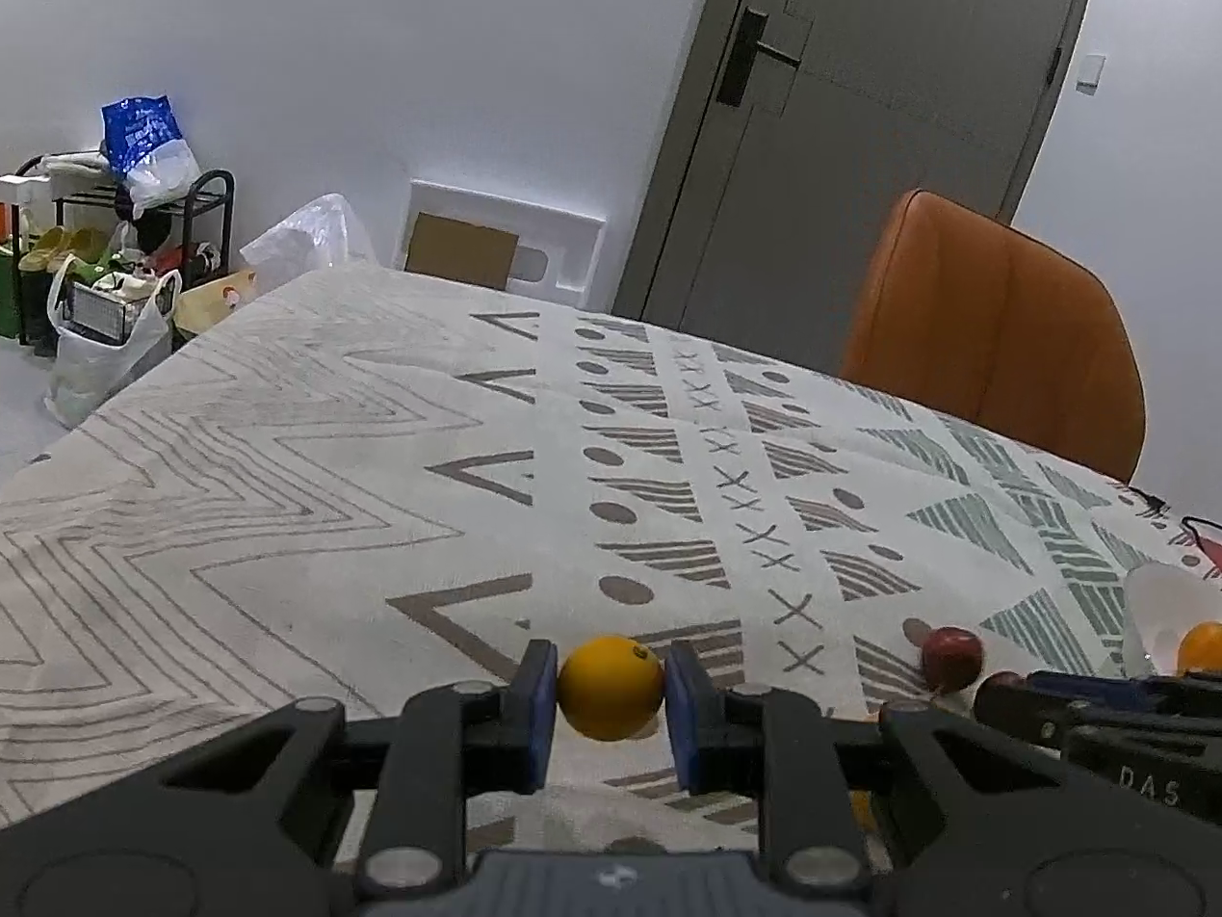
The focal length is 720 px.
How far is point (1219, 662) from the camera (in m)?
0.263
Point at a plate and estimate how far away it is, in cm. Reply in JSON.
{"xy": [1155, 604], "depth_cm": 29.6}
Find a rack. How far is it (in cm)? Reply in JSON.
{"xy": [226, 223], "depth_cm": 150.7}
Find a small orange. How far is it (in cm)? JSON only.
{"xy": [611, 688], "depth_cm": 13.4}
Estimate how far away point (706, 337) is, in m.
1.725
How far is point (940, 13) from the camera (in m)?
1.276
